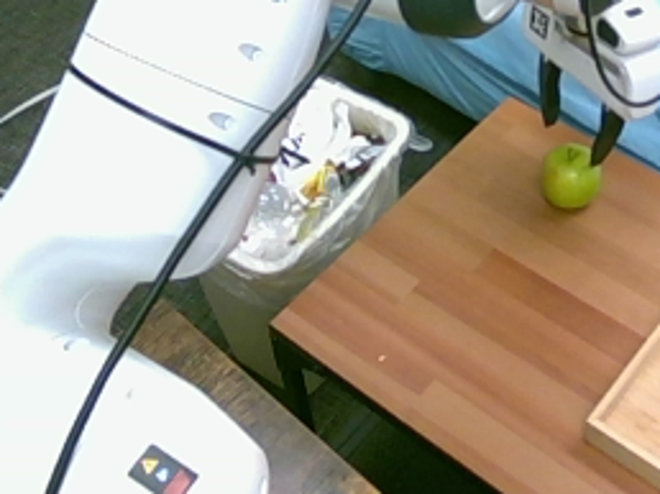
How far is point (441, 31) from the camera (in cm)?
55.1
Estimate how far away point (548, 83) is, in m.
1.158
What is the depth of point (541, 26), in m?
1.123
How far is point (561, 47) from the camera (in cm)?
110.0
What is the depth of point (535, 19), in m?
1.128
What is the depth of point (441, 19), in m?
0.537
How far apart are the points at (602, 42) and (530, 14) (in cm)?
14.7
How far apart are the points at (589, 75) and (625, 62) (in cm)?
7.6
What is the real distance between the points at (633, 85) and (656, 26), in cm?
6.2
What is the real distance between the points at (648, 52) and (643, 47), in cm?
1.7
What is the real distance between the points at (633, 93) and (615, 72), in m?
0.036
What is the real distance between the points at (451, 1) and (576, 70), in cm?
58.3
